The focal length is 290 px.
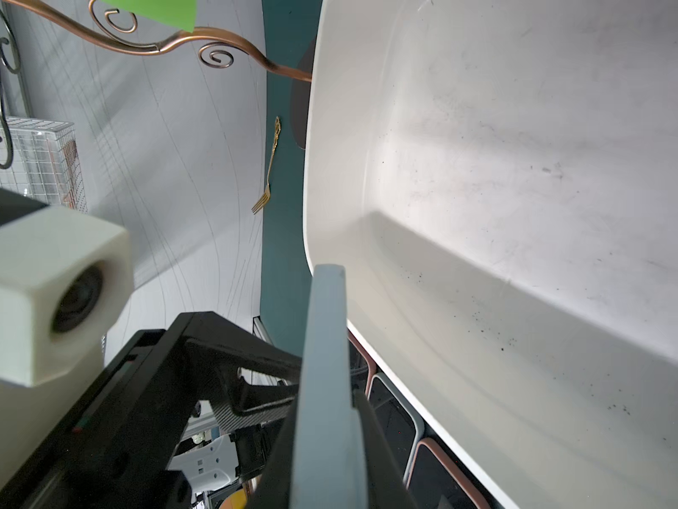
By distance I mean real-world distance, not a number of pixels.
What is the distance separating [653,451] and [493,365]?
0.08m

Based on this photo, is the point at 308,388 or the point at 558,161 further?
the point at 558,161

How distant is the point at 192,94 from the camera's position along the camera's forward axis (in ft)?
1.79

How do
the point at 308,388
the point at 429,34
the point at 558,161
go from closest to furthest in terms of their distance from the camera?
the point at 308,388 < the point at 558,161 < the point at 429,34

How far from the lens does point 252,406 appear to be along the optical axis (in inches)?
5.68

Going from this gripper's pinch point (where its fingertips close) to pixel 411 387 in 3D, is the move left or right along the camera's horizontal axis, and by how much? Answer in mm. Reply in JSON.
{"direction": "right", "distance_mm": 54}

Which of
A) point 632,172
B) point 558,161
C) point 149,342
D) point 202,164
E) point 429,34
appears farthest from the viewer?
point 202,164

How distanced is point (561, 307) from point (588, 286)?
18 mm

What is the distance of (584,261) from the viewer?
6.86 inches

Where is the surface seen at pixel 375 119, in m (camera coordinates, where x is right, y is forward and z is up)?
(0.035, 0.283, 0.125)

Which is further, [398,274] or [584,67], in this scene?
[398,274]

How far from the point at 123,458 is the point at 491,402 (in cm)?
21.2

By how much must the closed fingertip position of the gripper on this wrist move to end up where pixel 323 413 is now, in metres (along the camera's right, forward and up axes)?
(0.001, -0.024, 0.012)

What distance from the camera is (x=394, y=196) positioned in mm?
289

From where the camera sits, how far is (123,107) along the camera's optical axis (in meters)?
0.50

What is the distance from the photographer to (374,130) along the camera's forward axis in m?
0.29

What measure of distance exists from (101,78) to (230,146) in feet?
0.78

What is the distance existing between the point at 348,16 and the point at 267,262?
0.48 m

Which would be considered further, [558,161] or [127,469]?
[558,161]

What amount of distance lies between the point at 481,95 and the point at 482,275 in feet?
0.41

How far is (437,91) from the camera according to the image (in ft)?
0.78

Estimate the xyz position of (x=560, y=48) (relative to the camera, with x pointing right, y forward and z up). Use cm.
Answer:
(13.0, 17.4, 11.4)

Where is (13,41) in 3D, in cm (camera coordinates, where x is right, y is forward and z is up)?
(-50.1, 40.3, 30.5)

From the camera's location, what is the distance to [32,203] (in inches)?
2.70

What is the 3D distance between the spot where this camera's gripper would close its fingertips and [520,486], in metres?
0.14

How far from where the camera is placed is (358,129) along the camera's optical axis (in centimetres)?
28.2

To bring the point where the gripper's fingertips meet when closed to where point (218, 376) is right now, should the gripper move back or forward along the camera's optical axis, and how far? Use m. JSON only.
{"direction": "forward", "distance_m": 0.039}
